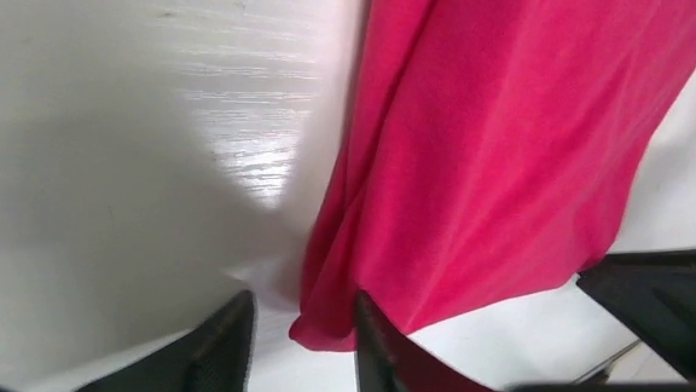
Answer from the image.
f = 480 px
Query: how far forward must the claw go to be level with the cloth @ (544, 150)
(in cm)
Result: 6.5 cm
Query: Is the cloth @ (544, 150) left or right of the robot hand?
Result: right
